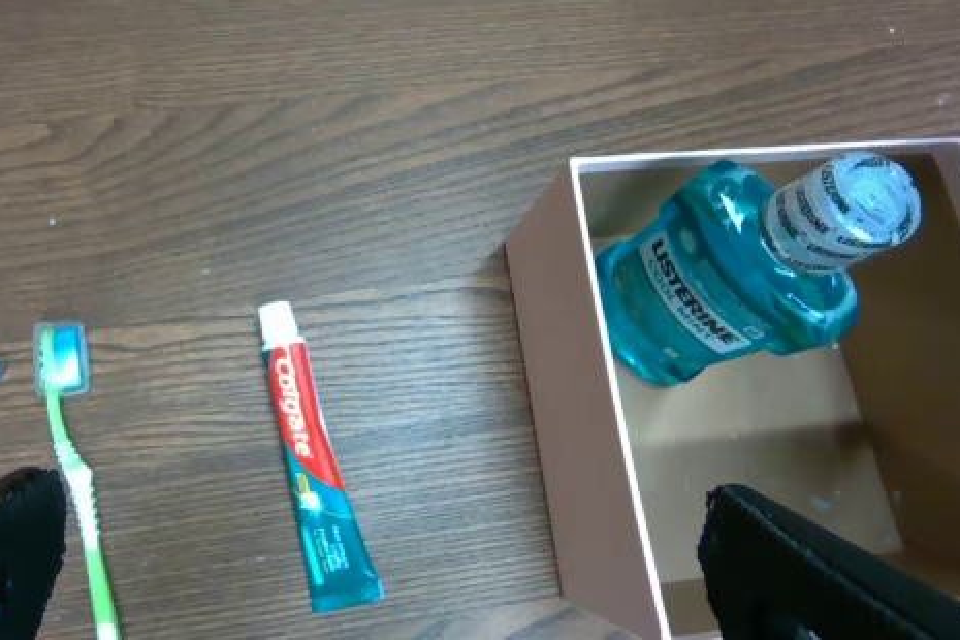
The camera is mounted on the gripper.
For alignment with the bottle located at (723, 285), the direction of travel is right.
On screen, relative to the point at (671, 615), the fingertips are higher.
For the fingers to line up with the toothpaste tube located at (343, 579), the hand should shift 0.6 inches to the left.
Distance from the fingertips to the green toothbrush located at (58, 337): 10.9 inches.
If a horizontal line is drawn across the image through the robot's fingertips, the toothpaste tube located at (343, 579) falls below it.
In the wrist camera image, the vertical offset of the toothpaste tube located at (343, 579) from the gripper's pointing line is 7.4 inches down.
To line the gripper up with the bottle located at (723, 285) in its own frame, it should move 5.0 inches to the right and 1.7 inches down.
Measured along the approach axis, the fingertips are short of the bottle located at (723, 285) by 5.9 inches.
